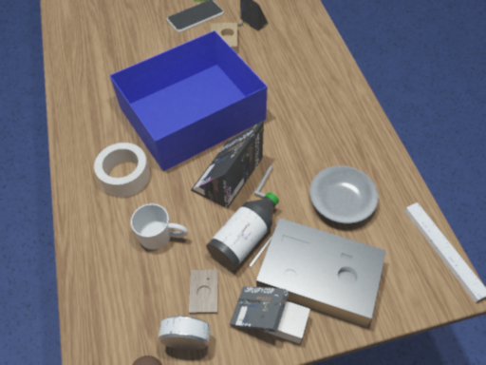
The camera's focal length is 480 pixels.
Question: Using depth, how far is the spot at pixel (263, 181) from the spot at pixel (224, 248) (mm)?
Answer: 211

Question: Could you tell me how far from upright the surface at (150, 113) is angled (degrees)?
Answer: 90

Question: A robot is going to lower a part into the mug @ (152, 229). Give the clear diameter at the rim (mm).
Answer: 68

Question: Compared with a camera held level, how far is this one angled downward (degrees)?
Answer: 56

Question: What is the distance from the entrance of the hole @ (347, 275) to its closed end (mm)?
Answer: 18

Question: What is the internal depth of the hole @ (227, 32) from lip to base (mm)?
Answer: 22

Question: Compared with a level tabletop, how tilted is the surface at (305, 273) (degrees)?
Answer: 0

